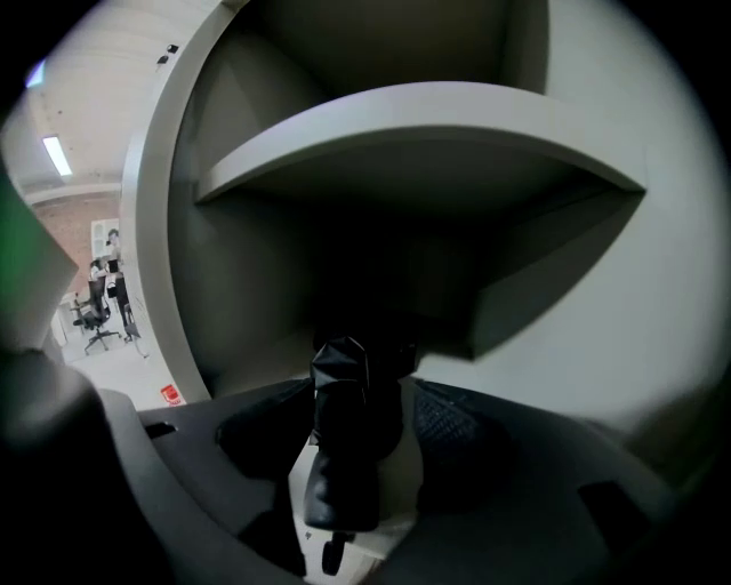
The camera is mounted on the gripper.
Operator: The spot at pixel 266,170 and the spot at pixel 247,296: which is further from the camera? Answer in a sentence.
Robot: The spot at pixel 247,296 is deeper.
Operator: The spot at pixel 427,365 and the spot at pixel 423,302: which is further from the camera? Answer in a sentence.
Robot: The spot at pixel 423,302 is deeper.
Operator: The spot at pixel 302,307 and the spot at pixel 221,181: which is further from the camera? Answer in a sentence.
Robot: The spot at pixel 302,307 is deeper.
